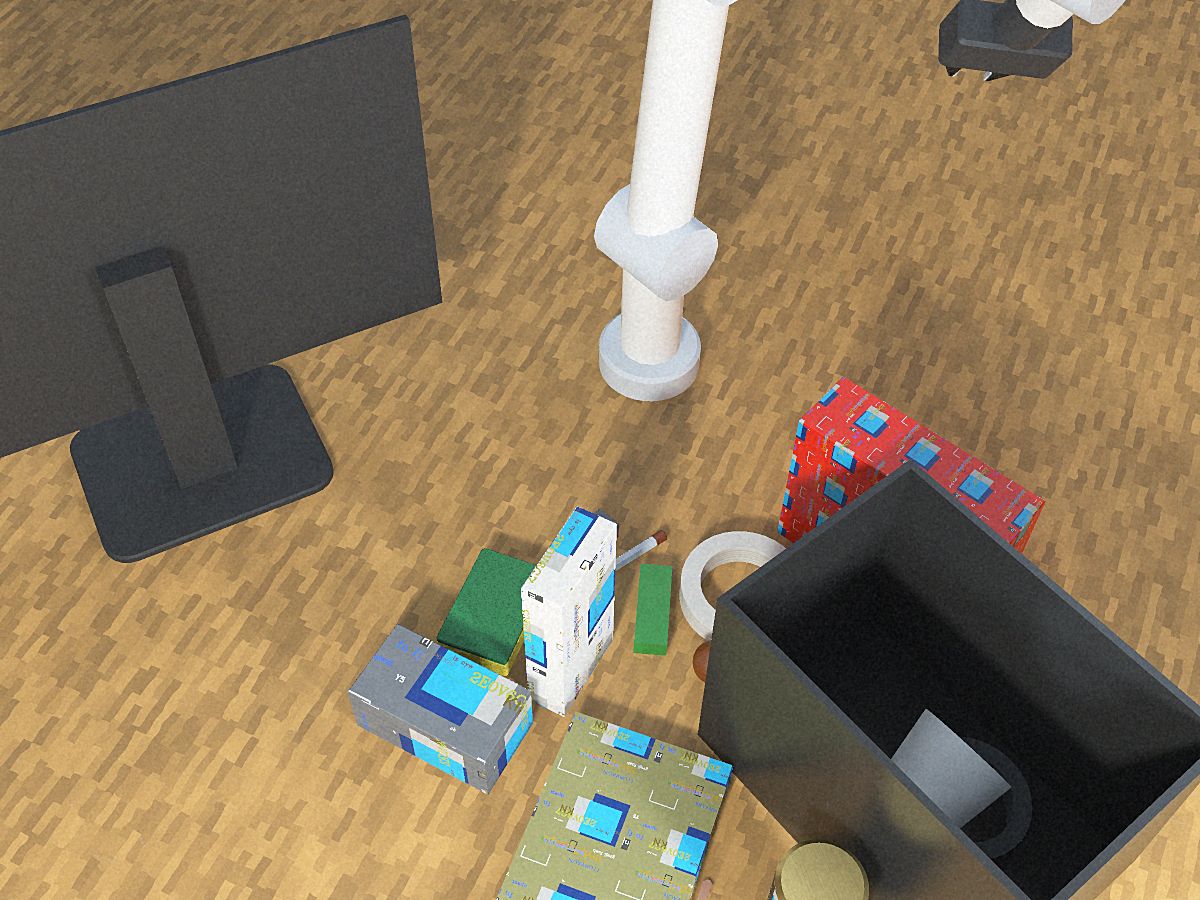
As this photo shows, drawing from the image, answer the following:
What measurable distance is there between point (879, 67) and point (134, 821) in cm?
120.6

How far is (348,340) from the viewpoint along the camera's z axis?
1447mm

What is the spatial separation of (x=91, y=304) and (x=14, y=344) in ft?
0.23

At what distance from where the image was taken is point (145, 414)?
1373 mm

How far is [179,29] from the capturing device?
69.21 inches

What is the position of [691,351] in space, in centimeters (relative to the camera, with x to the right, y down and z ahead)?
(9.1, -9.8, 139.6)

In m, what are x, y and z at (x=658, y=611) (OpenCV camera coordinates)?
(0.051, 0.142, 1.234)

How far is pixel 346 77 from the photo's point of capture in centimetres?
109.8

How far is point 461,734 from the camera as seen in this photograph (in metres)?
1.11

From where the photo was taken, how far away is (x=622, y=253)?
127.4cm

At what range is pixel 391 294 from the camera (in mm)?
1297

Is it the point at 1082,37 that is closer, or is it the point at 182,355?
the point at 182,355

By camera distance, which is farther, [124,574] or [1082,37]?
[1082,37]

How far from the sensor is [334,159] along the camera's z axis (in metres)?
1.15

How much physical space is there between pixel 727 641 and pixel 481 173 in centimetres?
76.4

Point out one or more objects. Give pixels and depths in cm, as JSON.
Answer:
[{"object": "monitor", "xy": [207, 275], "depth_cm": 117.9}, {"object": "block", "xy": [653, 609], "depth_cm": 123.5}]

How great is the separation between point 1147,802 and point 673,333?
1.945ft

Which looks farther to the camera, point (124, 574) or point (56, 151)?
point (124, 574)
